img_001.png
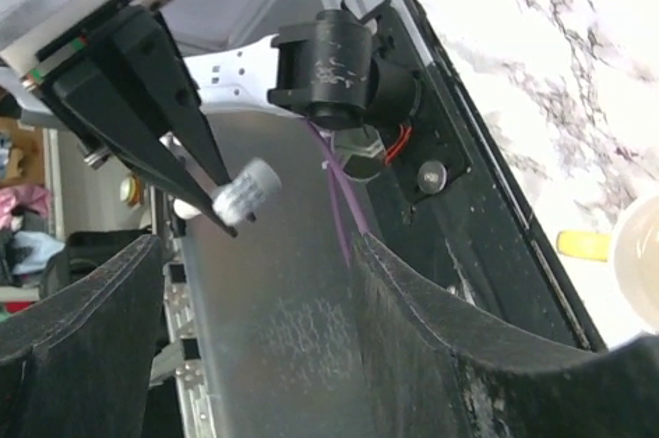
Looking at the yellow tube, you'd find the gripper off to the left in this shot.
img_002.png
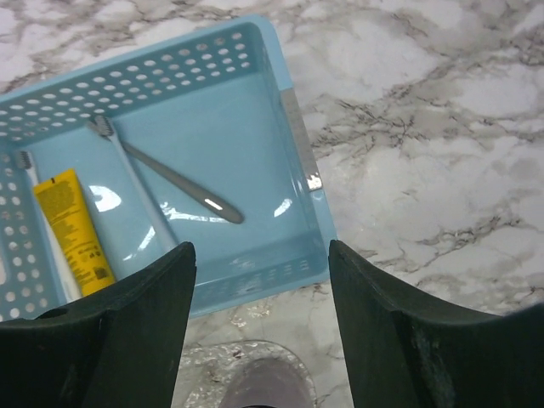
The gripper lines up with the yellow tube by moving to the left.
